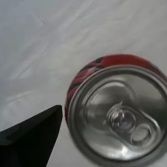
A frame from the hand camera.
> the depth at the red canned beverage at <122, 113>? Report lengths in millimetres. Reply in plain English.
In camera coordinates, the red canned beverage at <122, 113> has a depth of 80 mm.
